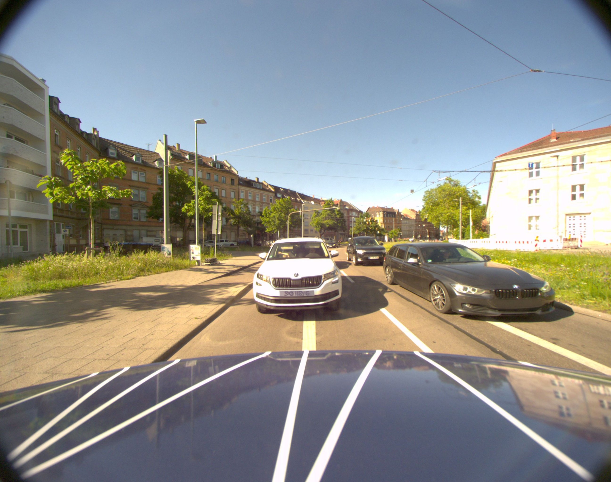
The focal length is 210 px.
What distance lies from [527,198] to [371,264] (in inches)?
1204

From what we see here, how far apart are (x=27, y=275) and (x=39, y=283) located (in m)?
0.74

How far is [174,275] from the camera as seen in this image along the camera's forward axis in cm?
966

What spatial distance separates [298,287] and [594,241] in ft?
129

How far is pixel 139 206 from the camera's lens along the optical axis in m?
39.6

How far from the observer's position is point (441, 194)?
57.6m

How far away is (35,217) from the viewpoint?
21.7 metres

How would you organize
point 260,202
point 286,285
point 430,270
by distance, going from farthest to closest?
point 260,202 > point 430,270 > point 286,285

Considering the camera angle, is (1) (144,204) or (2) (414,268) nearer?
(2) (414,268)

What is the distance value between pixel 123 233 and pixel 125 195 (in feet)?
119

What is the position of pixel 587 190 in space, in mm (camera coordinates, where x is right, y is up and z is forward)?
(33424, 6345, 25573)

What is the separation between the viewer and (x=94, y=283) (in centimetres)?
732

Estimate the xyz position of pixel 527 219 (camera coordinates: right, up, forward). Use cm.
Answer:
(2960, 317, 2874)

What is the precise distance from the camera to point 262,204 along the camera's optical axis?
6256 cm

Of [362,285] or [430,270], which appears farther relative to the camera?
[362,285]

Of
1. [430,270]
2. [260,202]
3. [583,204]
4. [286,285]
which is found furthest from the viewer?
[260,202]

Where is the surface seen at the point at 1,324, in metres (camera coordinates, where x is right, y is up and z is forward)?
(-5.83, -1.55, 4.10)

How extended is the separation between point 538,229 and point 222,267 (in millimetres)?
38906

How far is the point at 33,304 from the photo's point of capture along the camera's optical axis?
17.2 ft

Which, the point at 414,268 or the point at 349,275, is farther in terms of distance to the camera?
the point at 349,275

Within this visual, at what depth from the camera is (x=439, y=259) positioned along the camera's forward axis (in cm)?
613

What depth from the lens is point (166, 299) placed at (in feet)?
19.8

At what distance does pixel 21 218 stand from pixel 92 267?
77.3ft
